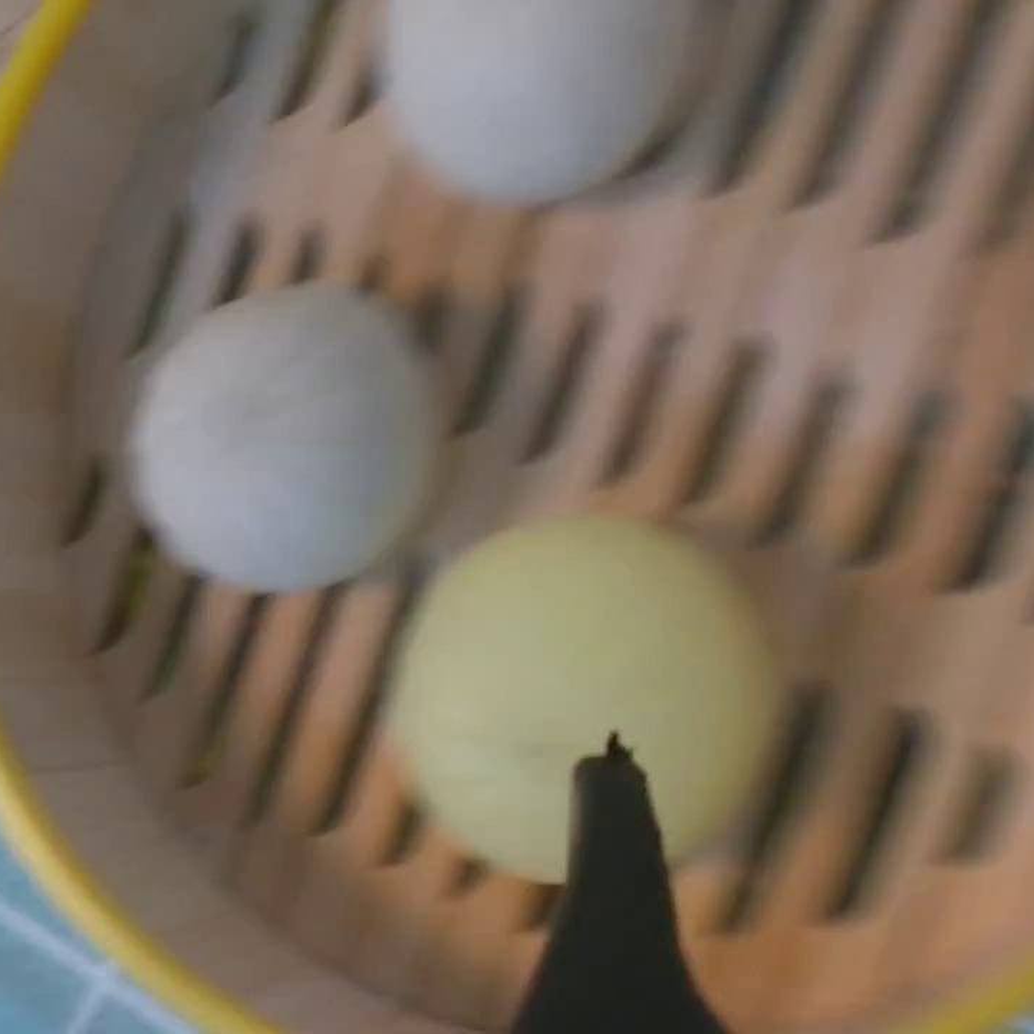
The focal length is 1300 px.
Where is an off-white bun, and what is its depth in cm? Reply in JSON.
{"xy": [285, 414], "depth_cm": 19.7}
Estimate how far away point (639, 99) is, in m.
0.196
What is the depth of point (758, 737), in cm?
19.2
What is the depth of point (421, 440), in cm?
20.7
